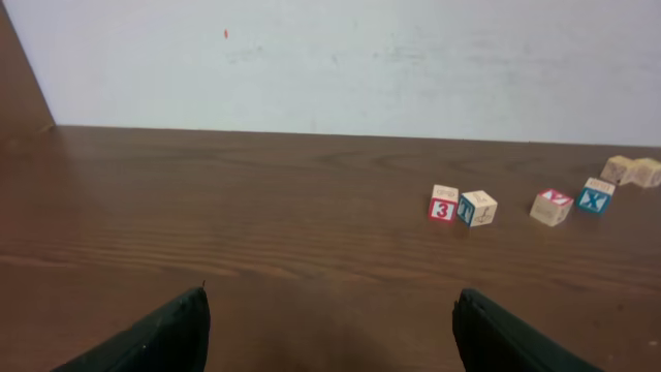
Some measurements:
If you stood in front of the camera, facing it, which way, right or left, would you turn your head to look straight at the ball block at <618, 172>? Answer: Left
To narrow the gap between the blue-faced cube at <593, 200> and the red-faced cube at <444, 194> by nudging only the red-faced cube at <444, 194>, which side of the red-faced cube at <444, 194> do you touch, right or left, in the camera's view? Answer: Left
Using only one horizontal arrow key, which one, left or right, walks a crosshair from the red-faced cube at <444, 194> onto the ball block at <618, 172>? Answer: Right
